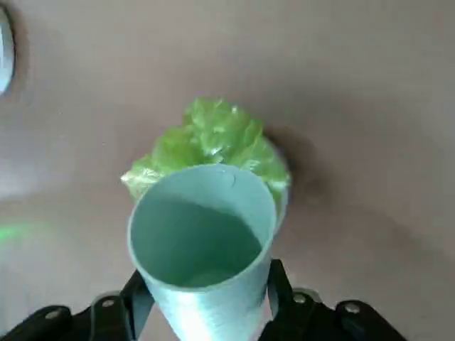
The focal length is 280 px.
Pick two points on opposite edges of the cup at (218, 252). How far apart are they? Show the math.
True size ~ 6.0 cm
Endpoints: (129, 252), (269, 252)
Size in the image = 269 - 129 = 140 px
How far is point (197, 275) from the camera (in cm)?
17.8
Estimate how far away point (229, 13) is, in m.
0.265
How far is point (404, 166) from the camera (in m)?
0.206
